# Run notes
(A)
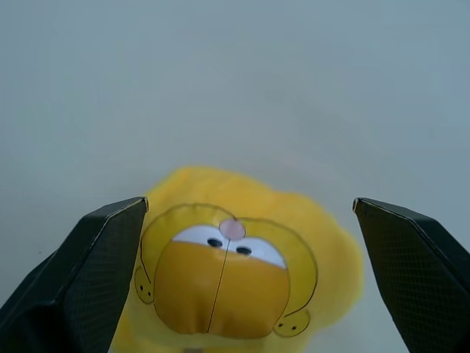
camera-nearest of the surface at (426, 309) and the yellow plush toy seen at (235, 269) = surface at (426, 309)
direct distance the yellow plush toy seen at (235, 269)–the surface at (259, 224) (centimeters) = 1.8
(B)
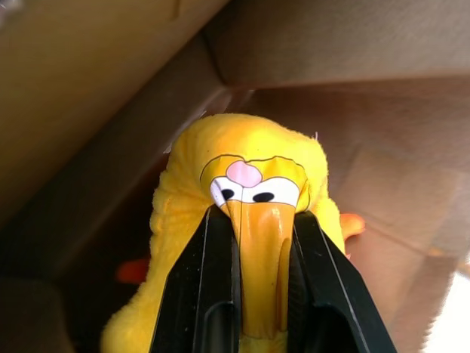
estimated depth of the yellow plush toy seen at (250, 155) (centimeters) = 7.9
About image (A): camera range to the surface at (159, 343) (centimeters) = 10.4
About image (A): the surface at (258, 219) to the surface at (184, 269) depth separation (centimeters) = 2.3
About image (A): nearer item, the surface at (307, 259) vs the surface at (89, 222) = surface at (89, 222)
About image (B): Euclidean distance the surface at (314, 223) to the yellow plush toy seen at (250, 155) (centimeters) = 2.4
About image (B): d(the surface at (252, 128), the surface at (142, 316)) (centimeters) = 7.5
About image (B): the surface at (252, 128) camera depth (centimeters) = 8.5
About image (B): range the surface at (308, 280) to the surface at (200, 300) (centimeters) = 2.3
